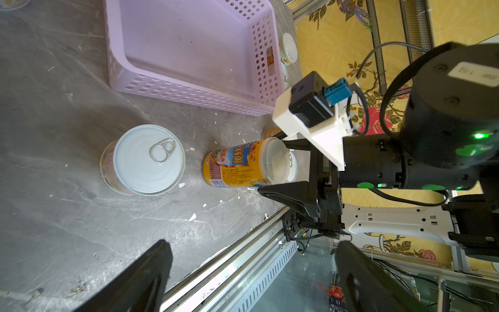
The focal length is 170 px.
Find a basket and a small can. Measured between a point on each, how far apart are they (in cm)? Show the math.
Basket: pixel (195, 52), depth: about 33.2 cm
Small can: pixel (253, 164), depth: about 24.2 cm
Difference across the image: about 22.2 cm
Depth difference = 33.2 - 24.2 = 9.0 cm
Straight-line distance = sqrt(difference across the image^2 + depth difference^2) = sqrt(22.2^2 + 9.0^2) = 24.0 cm
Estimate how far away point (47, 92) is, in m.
0.181
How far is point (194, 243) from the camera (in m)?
0.287
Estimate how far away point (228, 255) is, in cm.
33.5
